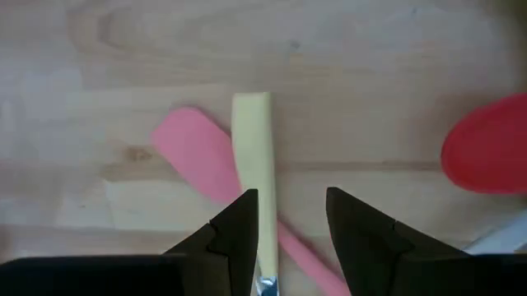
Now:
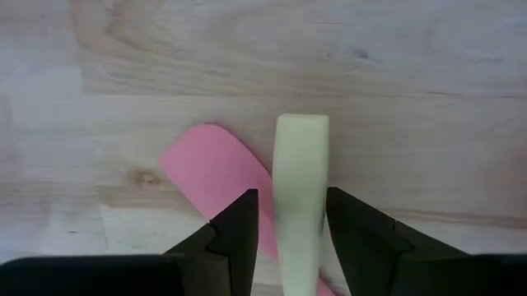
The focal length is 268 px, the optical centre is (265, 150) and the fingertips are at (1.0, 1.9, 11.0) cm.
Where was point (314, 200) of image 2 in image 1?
[266, 157]
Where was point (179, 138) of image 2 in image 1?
[164, 120]
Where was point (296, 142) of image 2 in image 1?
[249, 115]
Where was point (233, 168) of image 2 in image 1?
[207, 141]
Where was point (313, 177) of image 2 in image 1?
[263, 140]
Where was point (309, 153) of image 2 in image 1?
[256, 123]
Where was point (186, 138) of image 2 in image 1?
[169, 119]
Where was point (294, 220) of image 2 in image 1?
[253, 175]
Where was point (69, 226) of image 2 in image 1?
[79, 201]
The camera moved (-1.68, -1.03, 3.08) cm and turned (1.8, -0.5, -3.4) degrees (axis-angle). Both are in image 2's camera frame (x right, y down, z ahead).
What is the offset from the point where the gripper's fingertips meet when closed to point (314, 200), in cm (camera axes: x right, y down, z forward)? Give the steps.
Same point in image 1: (266, 157)
Lens distortion: small
With the camera's turn undone = (266, 157) rotated by (-1.8, 0.5, 3.4) degrees = (268, 166)
Disparity in x = 268 - 314 = -46 px
Pixels from centre = 268 - 265 = 3 px
Depth = (focal length * move right - pixels from centre * move ahead) / disparity = (268 * (-1.68) - 3 * 3.08) / (-46) = (-450.24 - 9.24) / (-46) = -459.48 / (-46) = 10.0 cm
Right of the camera = (x - centre x) * depth / focal length = (314 - 265) * 10.0 / 268 = 1.8 cm
Down from the camera = (y - centre y) * depth / focal length = (200 - 150) * 10.0 / 268 = 1.9 cm
Offset = (right, down, depth) - fingertips = (1.8, 1.9, 10.0) - (1.0, 1.9, 11.0) = (0.8, 0.0, -1.0) cm
Between the fingers? yes
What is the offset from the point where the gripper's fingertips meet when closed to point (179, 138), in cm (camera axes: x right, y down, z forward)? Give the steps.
Same point in image 1: (164, 120)
Lens distortion: small
With the camera's turn undone = (164, 120) rotated by (-1.8, 0.5, 3.4) degrees = (169, 123)
Disparity in y = 123 - 138 = -15 px
Pixels from centre = 123 - 150 = -27 px
Depth = (focal length * move down - pixels from centre * move ahead) / disparity = (268 * (-1.03) - (-27) * 3.08) / (-15) = (-276.04 - (-83.16)) / (-15) = -192.88 / (-15) = 12.9 cm
Right of the camera = (x - centre x) * depth / focal length = (179 - 265) * 12.9 / 268 = -4.1 cm
Down from the camera = (y - centre y) * depth / focal length = (138 - 150) * 12.9 / 268 = -0.6 cm
Offset = (right, down, depth) - fingertips = (-4.1, -0.6, 12.9) - (1.0, 1.9, 11.0) = (-5.1, -2.5, 1.9) cm
Between the fingers? no
